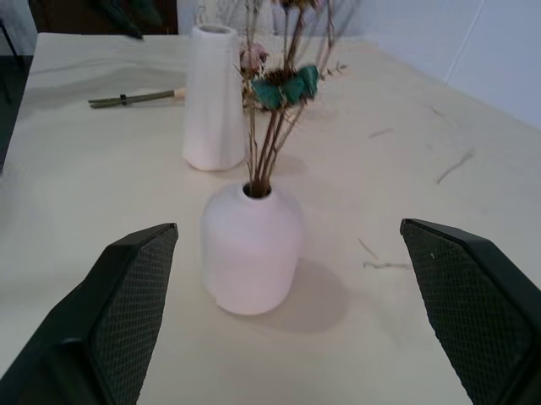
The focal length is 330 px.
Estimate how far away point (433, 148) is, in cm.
50.5
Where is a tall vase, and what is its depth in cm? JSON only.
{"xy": [252, 235], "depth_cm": 21.4}
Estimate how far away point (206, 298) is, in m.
0.262
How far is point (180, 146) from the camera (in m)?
0.424
